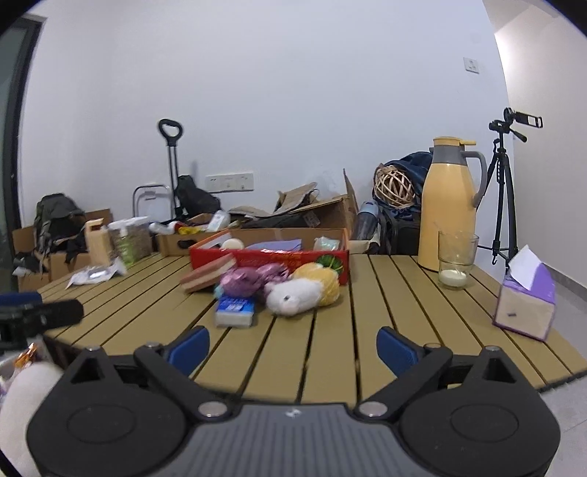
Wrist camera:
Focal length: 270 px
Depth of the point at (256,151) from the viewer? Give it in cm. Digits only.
122.8

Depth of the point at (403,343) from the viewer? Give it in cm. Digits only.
10.6

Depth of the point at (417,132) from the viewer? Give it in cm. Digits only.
108.2

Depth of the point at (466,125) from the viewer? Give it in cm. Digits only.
101.9

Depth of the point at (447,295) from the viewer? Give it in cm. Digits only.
44.2

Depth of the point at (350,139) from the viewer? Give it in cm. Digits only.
114.8

